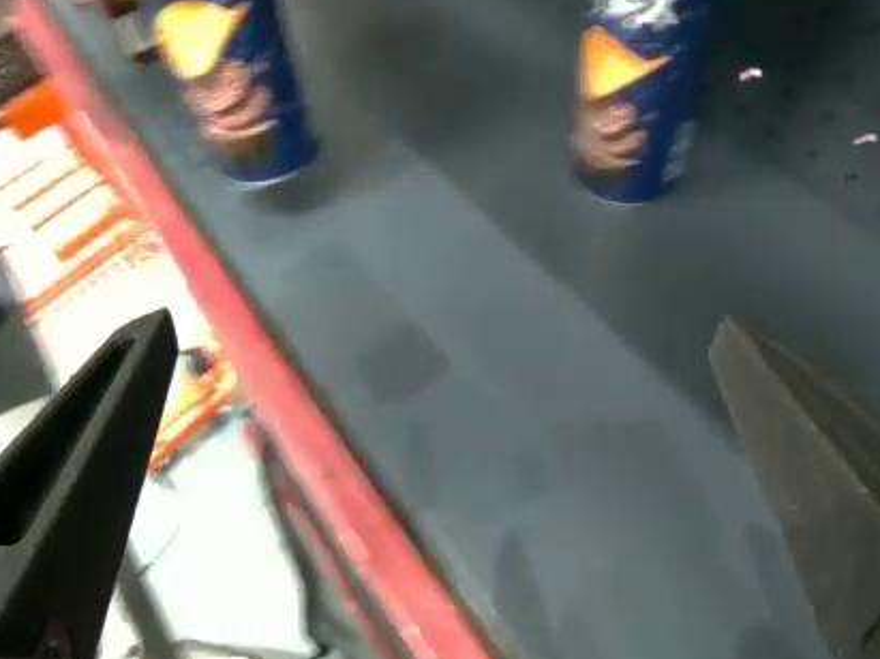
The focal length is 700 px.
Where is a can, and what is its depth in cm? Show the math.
Pixel: (643, 50)
Opposite edges: (580, 81), (697, 90)
Apparent span = √((697 − 580)² + (90 − 81)²) = 117 px
Real span ≈ 5.5 cm
Distance = focal length × real span ÷ apparent span = 700 × 5.5 ÷ 117 = 32.9 cm
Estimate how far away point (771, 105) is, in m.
0.383
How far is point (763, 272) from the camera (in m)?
0.360
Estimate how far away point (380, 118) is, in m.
0.464
